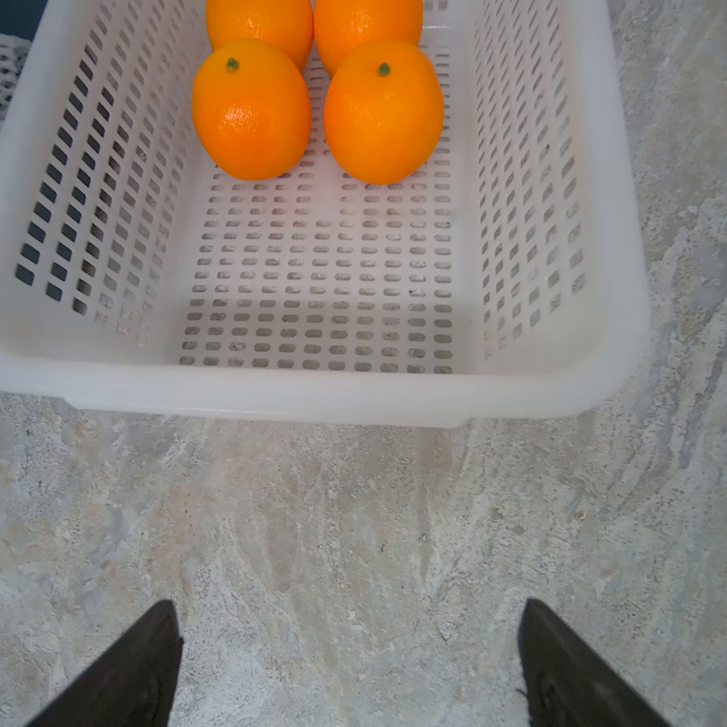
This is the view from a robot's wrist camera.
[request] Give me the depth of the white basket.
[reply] Depth: 26.1 centimeters.
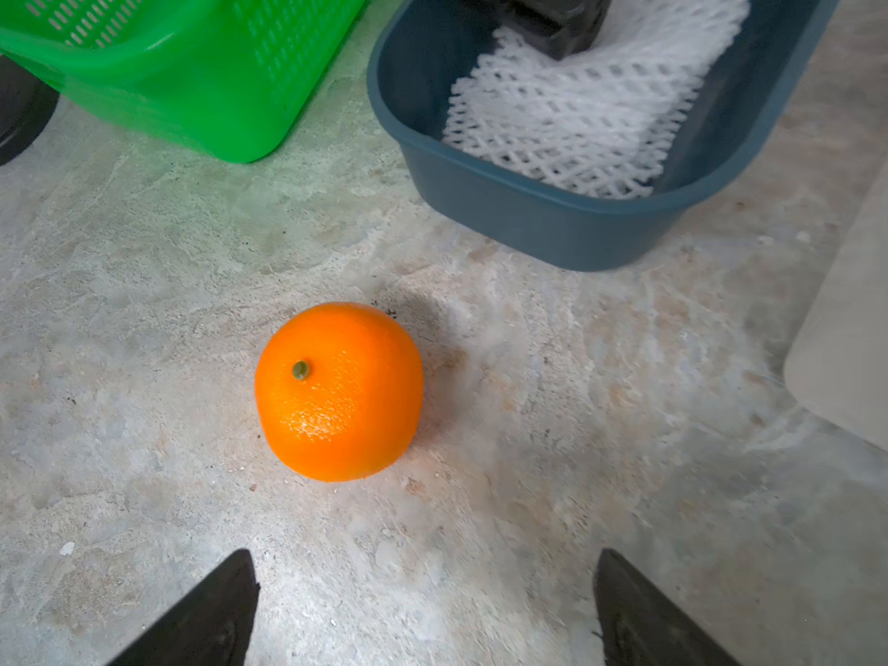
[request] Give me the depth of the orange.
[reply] Depth: 14.8 centimeters.
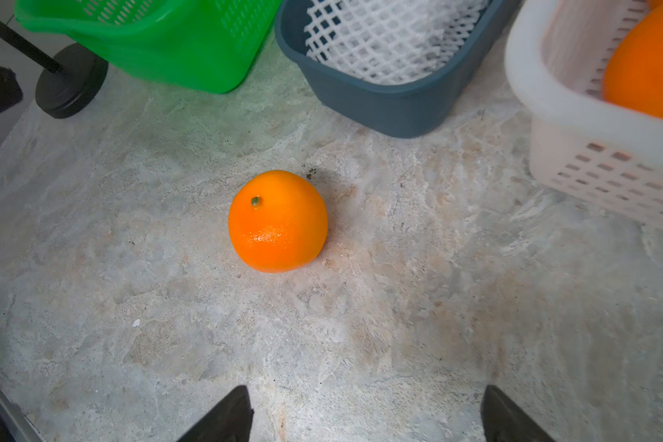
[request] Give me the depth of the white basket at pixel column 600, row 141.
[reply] Depth: 9.9 centimeters.
